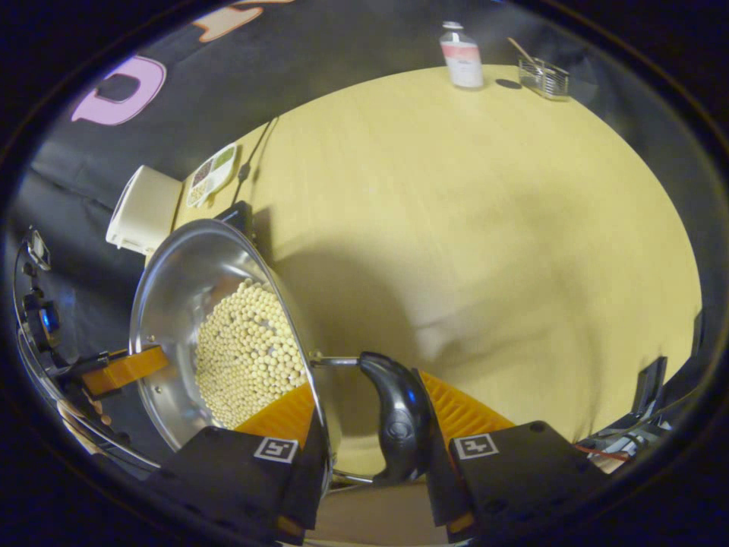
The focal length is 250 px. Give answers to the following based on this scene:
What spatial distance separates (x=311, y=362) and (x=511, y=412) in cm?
22.8

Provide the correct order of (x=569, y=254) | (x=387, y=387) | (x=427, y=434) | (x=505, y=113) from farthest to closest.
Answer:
(x=505, y=113)
(x=569, y=254)
(x=387, y=387)
(x=427, y=434)

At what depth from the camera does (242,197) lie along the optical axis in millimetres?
390

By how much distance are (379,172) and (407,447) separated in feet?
1.08

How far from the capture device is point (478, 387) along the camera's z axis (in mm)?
204

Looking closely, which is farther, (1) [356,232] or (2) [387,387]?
(1) [356,232]

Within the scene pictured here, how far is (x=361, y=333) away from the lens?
0.26 meters

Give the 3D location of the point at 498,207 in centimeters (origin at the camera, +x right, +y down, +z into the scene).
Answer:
(15.2, -8.7, 23.8)

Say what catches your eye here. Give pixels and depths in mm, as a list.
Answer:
- pot [187,273]: 213 mm

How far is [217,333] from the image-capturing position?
22.2cm

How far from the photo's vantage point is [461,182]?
0.26m

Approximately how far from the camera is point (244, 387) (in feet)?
0.64

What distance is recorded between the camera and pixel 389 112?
33.0 centimetres

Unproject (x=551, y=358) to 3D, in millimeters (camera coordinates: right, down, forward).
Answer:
(194, 98, 182)

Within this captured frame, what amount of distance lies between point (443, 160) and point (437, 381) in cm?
28.8

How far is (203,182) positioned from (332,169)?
34.3 cm

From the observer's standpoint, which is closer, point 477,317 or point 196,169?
point 477,317

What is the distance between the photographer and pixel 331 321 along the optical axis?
27.4 cm
